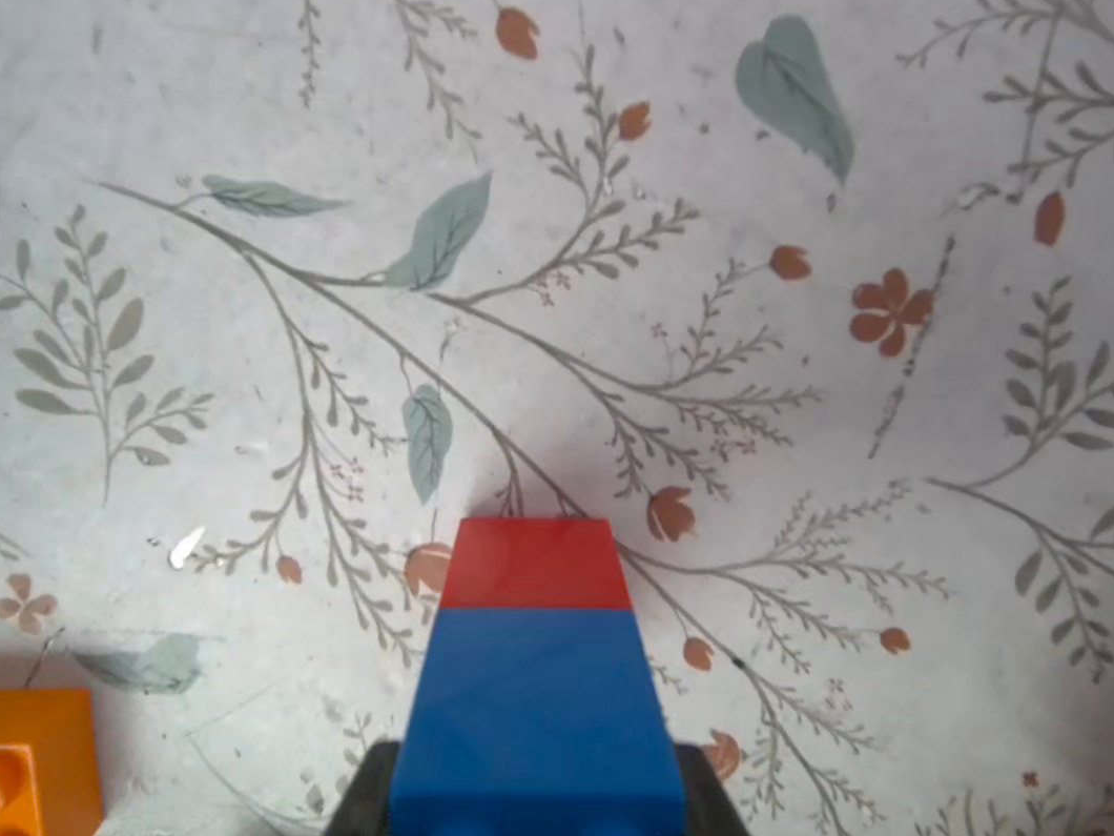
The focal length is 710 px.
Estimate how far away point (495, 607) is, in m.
0.114
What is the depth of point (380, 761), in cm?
8.8
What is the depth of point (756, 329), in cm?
14.9
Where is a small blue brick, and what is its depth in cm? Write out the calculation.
Position in the image: (534, 787)
Edges: (390, 819), (683, 819)
Apparent size = 683 - 390 = 293 px
Physical size ≈ 3.2 cm
Depth = focal length × physical size / apparent size = 710 × 3.2 / 293 = 7.8 cm
